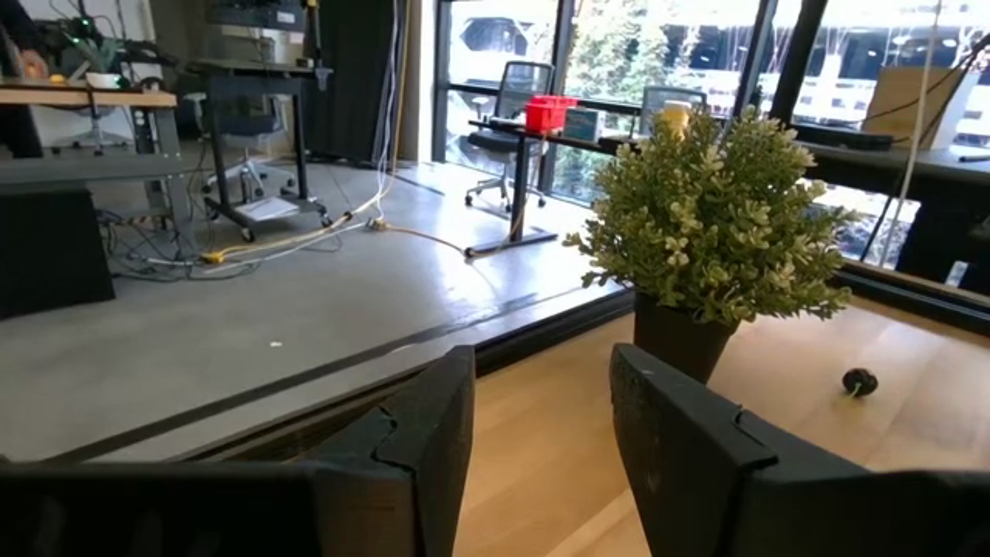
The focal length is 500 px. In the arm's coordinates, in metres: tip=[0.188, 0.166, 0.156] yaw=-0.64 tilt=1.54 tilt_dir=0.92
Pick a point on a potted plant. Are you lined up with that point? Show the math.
Potted plant: pixel (715, 232)
Where the gripper would land if lowered straight down: below the image
Error right in the image ~ 0.127 m
Error up in the image ~ 0.208 m
Image right, in the arm's axes = (cos(yaw), sin(yaw)) = (cos(-0.64), sin(-0.64)) = (0.802, -0.597)
Image up, in the arm's axes = (-sin(yaw), cos(yaw)) = (0.597, 0.802)
Move = error right * image right + error up * image up = 0.127 * (0.802, -0.597) + 0.208 * (0.597, 0.802) = (0.226, 0.091) m
Goal = tip + move = (0.188, 0.166) + (0.226, 0.091) = (0.414, 0.257) m
Length of the move = sqrt(0.226**2 + 0.091**2) = 0.244 m
Lined up (within 0.02 m)? 0.244 >= 0.02, so no
